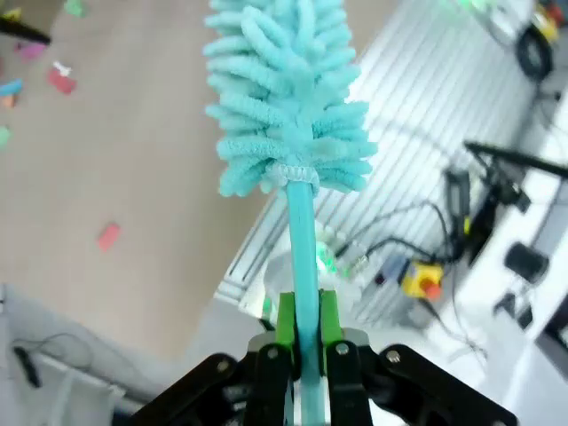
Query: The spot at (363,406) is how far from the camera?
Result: 7.7 cm
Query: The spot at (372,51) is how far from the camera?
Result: 54.5 cm
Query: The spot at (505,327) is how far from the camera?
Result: 53.6 cm
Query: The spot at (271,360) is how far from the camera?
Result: 9.9 cm
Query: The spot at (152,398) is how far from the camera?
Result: 162.5 cm
